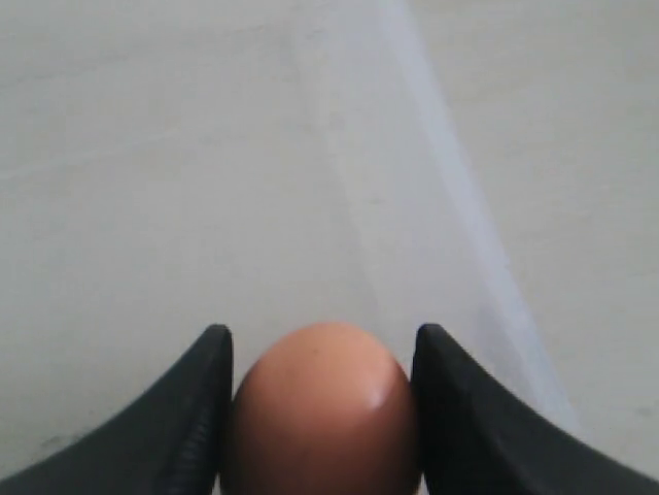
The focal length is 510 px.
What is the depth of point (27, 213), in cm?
17.9
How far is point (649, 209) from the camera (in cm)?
17.8
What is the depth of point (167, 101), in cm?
19.7
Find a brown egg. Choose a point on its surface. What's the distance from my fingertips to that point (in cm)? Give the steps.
Where the fingertips would meet: at (325, 362), depth ≈ 12.0 cm
Brown egg: at (325, 415), depth ≈ 9.2 cm
Forward = object depth − fingertip depth = 9.2 − 12.0 = -2.8 cm
Right of the fingertips ≈ 0.0 cm
Down from the fingertips ≈ 0.2 cm
Distance = √(forward² + right² + down²) = √((-2.8)² + 0.0² + 0.2²) = 2.8 cm
